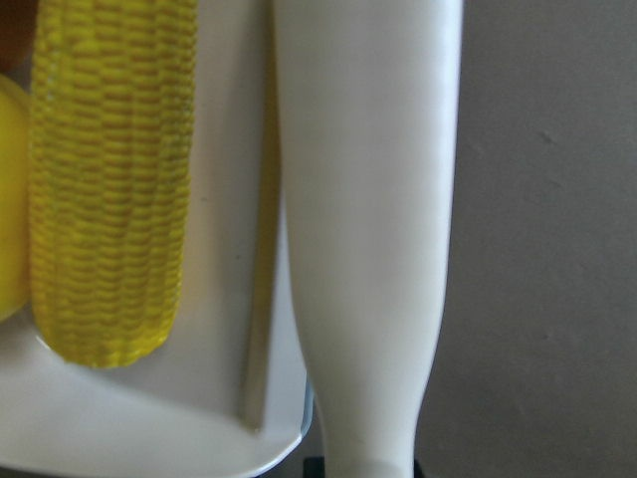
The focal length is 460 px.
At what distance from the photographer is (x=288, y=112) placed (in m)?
0.116

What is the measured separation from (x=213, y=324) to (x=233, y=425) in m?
0.055

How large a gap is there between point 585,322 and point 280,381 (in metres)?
0.153

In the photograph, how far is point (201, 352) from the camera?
22.8 cm

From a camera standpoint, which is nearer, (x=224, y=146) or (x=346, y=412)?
(x=346, y=412)

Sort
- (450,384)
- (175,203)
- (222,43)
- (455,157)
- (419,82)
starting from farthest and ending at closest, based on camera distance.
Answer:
(450,384), (455,157), (222,43), (175,203), (419,82)

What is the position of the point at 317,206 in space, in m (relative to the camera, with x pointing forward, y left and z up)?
(0.114, 0.001, 0.008)

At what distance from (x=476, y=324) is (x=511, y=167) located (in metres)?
0.077

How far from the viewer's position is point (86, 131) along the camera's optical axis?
0.138m

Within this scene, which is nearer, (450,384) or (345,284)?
(345,284)

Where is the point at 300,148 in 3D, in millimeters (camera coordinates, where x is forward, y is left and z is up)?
(115, 5, 22)

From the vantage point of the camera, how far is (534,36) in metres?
0.202

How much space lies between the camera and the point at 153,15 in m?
0.131

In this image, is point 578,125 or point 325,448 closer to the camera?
point 325,448

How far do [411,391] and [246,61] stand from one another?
0.147m

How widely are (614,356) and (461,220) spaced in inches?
4.09

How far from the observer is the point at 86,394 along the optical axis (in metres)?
0.231

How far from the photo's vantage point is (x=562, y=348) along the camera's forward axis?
0.228 metres

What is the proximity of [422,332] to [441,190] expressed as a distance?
3.6cm

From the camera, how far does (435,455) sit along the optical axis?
0.793ft

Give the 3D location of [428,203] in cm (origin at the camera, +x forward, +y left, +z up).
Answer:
(11.4, -2.7, 0.8)

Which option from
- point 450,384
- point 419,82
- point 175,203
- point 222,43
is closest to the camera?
point 419,82

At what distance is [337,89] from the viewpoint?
0.353ft
